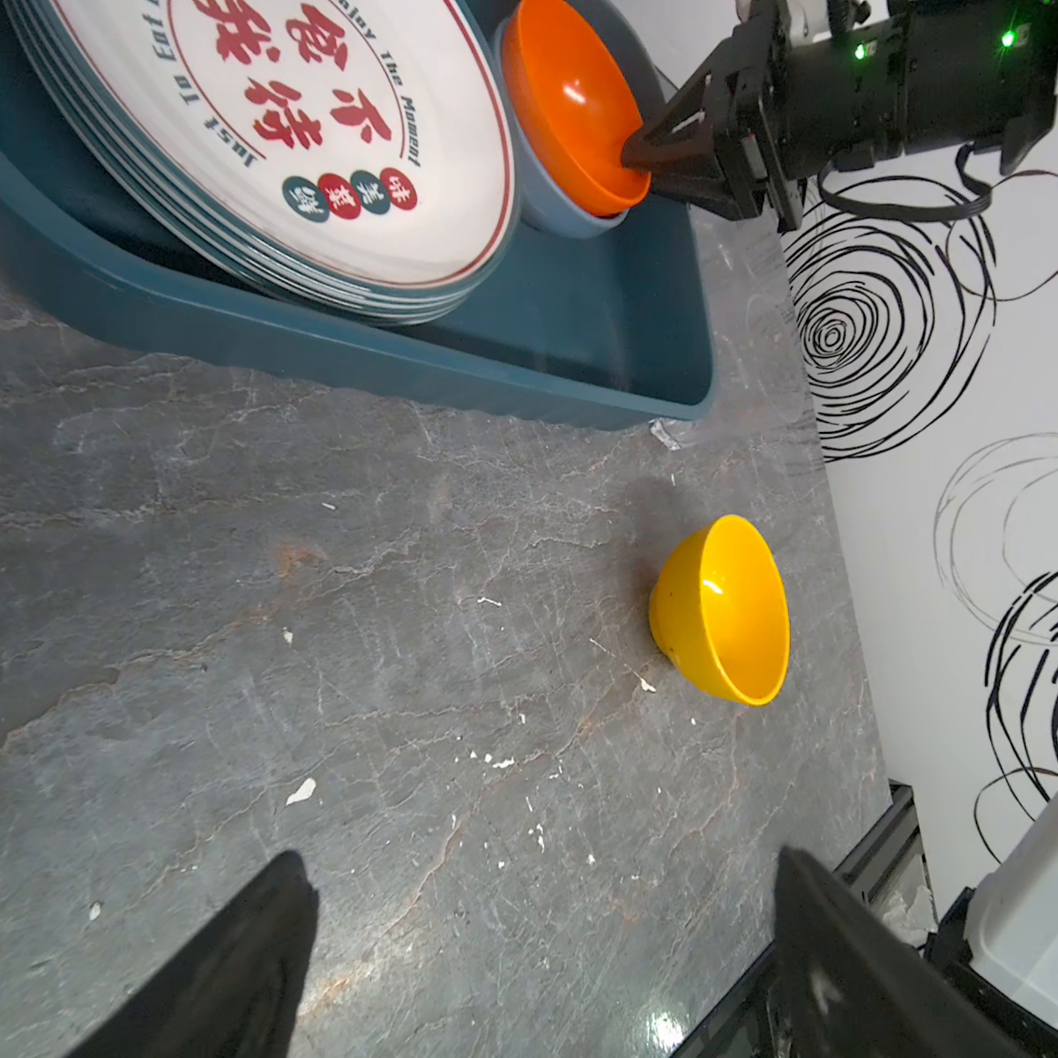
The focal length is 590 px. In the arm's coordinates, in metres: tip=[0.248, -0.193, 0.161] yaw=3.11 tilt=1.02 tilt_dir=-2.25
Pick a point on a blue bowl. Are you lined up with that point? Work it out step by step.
Blue bowl: at (553, 212)
Going straight down, the gripper lands at: (214, 799)
Error right in the picture ≈ 0.130 m
Error up in the picture ≈ 0.287 m
Picture right, in the arm's axes = (cos(yaw), sin(yaw)) = (cos(3.11), sin(3.11)) = (-1.000, 0.032)
Picture up, in the arm's axes = (-sin(yaw), cos(yaw)) = (-0.032, -1.000)
Move = error right · picture right + error up · picture up = 0.130 · (-1.000, 0.032) + 0.287 · (-0.032, -1.000) = (-0.139, -0.283) m
New position = tip + move = (0.248, -0.193) + (-0.139, -0.283) = (0.109, -0.476) m
Length of the move = √((-0.139)² + (-0.283)²) = 0.315 m
Lined up (within 0.02 m)? 0.315 ≥ 0.02, so no
